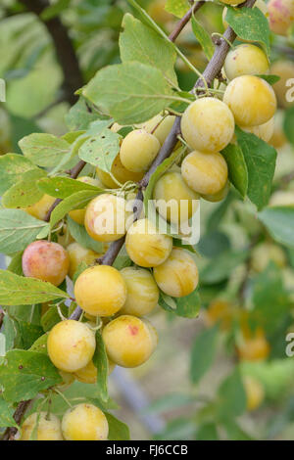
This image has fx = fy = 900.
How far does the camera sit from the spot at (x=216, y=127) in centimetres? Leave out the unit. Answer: 48.2
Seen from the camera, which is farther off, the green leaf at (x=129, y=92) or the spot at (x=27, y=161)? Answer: spot at (x=27, y=161)
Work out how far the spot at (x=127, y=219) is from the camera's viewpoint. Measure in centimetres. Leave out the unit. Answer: 50.8
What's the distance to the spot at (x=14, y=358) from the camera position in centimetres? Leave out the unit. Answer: 50.8
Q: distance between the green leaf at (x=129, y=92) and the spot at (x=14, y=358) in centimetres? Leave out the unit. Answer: 16.2
